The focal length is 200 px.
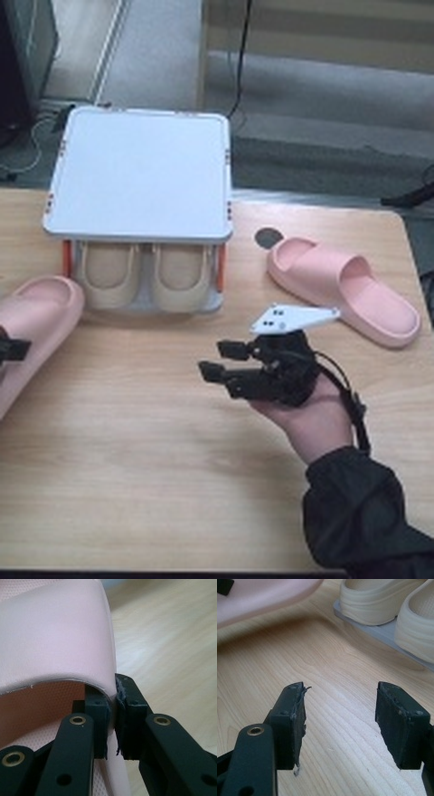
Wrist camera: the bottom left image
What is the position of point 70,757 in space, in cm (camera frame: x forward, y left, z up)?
(5.6, 1.1, -2.0)

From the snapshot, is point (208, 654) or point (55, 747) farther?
point (208, 654)

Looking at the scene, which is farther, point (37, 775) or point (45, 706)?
point (45, 706)

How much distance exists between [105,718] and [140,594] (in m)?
0.24

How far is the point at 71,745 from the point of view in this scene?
0.198 ft

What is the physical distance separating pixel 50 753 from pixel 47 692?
3.57 inches

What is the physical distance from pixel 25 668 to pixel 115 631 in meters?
0.18

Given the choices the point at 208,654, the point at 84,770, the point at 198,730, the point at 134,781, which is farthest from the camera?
the point at 208,654

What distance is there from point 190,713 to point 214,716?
31 mm

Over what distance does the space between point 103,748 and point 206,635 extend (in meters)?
0.25

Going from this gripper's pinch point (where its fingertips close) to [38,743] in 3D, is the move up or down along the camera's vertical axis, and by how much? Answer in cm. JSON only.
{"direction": "down", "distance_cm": 3.6}

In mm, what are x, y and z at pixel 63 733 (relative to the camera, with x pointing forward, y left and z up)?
(66, 16, -16)

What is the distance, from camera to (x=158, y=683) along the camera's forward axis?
0.23 m

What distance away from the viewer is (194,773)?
0.05 m

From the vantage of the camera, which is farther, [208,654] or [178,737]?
[208,654]

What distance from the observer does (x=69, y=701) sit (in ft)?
0.48

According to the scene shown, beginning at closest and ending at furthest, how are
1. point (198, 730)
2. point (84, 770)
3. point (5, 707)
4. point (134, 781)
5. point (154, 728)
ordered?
point (84, 770) → point (154, 728) → point (5, 707) → point (134, 781) → point (198, 730)

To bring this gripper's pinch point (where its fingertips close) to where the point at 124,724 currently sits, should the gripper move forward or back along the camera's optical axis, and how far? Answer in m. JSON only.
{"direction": "back", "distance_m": 0.028}

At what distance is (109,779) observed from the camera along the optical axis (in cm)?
11.2

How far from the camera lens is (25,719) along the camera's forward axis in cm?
13.2

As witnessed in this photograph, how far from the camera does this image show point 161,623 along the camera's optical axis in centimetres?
26.1

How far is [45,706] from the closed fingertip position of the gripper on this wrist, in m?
0.05

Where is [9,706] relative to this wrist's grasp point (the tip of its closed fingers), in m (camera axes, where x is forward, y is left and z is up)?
(0.014, 0.065, -0.011)

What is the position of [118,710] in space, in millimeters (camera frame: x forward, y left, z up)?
(90, -4, -10)

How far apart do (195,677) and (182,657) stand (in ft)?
0.10

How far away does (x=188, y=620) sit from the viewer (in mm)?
274

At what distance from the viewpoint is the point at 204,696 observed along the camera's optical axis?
0.24m
